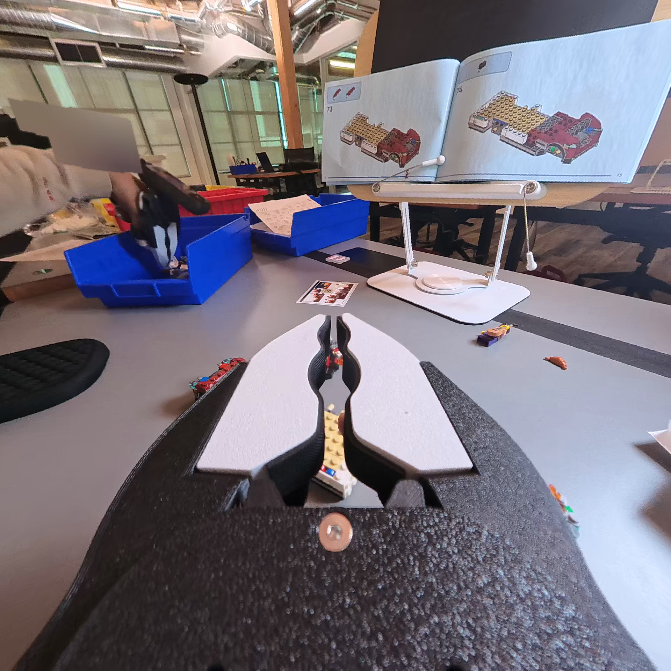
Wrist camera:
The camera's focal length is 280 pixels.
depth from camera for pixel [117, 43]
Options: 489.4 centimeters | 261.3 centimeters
489.4 centimeters
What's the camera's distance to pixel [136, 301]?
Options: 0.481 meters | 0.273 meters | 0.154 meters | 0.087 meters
0.481 meters
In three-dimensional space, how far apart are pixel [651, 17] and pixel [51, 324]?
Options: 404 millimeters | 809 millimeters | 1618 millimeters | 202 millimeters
809 millimeters
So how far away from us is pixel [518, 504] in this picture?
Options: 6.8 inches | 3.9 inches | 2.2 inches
2.2 inches
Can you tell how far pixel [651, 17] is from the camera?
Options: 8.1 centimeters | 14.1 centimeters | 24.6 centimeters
24.6 centimeters
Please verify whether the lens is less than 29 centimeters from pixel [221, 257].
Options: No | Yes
No
